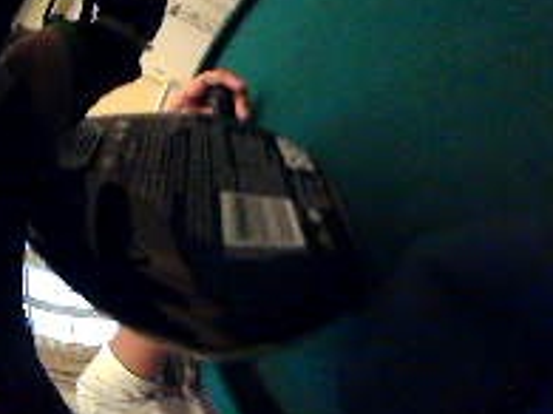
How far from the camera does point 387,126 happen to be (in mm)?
98

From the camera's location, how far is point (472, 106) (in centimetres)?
6.2

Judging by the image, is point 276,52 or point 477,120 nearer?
point 477,120

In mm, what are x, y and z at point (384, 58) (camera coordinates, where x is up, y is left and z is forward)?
(93, -64, 103)

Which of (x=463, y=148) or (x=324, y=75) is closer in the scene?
(x=463, y=148)

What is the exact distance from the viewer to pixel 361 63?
0.12 m

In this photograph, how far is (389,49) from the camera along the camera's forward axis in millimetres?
100

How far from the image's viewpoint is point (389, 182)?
0.308 feet

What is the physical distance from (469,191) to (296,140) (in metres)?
0.12

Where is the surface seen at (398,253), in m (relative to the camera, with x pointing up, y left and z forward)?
(-0.022, -0.054, 0.086)

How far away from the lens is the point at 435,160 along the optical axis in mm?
76

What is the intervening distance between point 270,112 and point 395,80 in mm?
134

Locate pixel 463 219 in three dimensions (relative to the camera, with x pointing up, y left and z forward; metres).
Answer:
(-0.007, -0.072, 0.064)

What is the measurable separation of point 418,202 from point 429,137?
0.03 meters

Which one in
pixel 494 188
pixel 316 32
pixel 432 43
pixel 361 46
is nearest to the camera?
pixel 494 188

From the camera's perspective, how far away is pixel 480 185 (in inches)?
2.35

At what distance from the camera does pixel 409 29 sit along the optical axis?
88 mm

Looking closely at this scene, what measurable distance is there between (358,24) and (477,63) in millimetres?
109

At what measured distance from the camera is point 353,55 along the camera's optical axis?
0.12 meters

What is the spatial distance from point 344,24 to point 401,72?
3.75 inches

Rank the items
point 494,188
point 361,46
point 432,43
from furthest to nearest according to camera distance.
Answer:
point 361,46 → point 432,43 → point 494,188

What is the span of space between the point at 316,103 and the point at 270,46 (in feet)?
0.62

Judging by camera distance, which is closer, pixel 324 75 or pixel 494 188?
pixel 494 188
